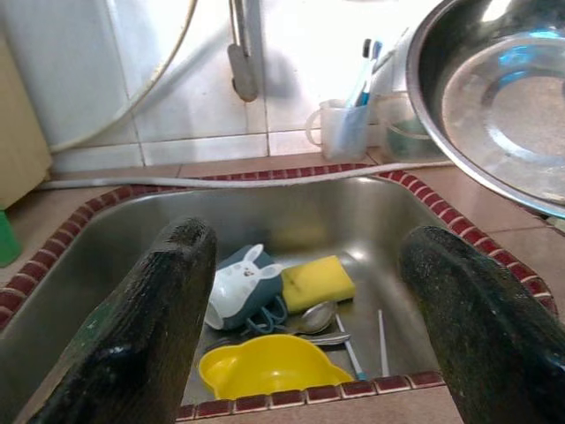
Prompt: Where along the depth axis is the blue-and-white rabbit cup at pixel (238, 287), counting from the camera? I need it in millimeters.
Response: 429 millimeters.

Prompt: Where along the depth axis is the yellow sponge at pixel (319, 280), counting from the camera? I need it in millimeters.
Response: 488 millimeters.

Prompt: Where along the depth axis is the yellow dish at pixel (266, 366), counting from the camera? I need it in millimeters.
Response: 356 millimeters.

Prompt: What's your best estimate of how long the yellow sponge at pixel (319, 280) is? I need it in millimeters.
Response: 97 millimeters.

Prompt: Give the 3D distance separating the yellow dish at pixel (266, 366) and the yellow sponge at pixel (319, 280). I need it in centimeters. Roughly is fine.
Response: 16 centimeters.

